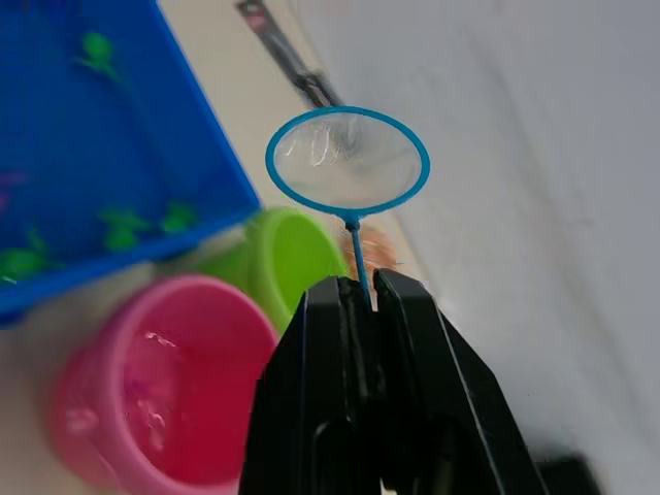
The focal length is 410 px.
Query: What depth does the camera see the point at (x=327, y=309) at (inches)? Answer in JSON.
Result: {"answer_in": 3}
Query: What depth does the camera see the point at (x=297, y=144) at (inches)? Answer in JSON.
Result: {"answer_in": 8}
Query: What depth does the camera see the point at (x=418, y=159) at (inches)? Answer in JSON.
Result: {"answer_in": 8}
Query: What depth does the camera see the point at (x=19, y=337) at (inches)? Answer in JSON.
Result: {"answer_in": 8}
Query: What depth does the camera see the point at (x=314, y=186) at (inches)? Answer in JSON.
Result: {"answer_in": 7}
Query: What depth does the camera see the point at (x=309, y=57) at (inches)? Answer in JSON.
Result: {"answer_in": 30}
